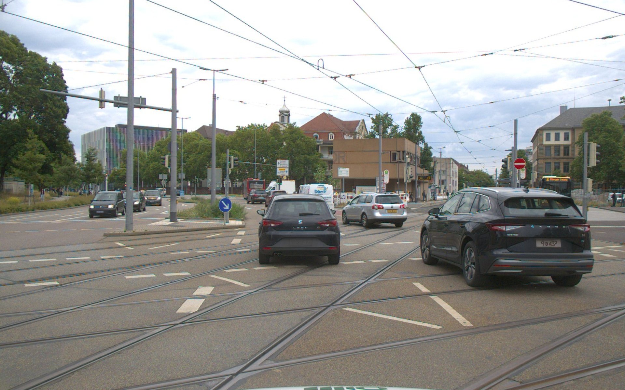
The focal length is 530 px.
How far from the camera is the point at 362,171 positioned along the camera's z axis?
65.3 metres

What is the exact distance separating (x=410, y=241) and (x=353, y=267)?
5.90 metres

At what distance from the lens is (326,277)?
932 centimetres

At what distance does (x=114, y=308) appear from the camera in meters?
6.81

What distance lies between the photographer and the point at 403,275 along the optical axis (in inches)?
381

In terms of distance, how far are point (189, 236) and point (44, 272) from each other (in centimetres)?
788

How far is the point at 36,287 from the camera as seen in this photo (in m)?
8.37

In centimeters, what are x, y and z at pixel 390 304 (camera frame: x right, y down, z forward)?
(101, 148, 724)

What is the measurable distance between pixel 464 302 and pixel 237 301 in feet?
10.3

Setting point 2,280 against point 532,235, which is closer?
point 532,235

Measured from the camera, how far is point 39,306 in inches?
272

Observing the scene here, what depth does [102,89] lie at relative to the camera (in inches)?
1008

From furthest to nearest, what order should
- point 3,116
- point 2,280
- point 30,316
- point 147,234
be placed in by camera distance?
point 3,116, point 147,234, point 2,280, point 30,316

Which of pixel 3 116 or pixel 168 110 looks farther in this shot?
pixel 3 116

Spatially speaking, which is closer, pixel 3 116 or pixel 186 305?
pixel 186 305

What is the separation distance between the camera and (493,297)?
7.64 meters

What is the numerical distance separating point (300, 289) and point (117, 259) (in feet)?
17.6

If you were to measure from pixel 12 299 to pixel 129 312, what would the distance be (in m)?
2.22

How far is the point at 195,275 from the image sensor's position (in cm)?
942

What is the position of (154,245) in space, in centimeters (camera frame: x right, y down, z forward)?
(-447, 142, 1443)

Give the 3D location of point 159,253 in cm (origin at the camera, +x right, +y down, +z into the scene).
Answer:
(-386, 144, 1287)

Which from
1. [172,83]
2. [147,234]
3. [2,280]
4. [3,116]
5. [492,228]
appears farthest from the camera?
[3,116]

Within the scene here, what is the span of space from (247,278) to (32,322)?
3.78 metres
